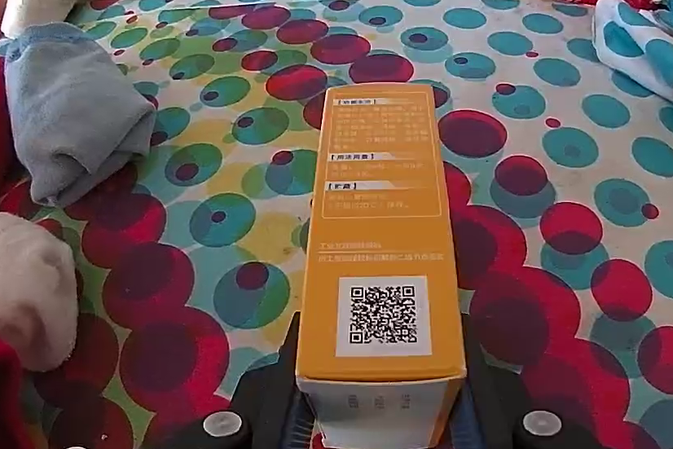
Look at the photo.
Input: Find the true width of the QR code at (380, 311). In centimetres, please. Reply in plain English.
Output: A grasp on the QR code at (380, 311) requires a jaw opening of about 1.7cm.
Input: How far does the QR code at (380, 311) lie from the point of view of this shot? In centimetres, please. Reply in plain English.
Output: The QR code at (380, 311) appears at a camera distance of 9.2cm.
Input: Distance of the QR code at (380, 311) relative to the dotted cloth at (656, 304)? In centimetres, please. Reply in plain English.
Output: The actual distance between the dotted cloth at (656, 304) and the QR code at (380, 311) is close to 10.5cm.
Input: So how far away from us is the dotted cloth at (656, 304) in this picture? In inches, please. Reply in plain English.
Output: Looking through the camera, the dotted cloth at (656, 304) is about 5.7in away.
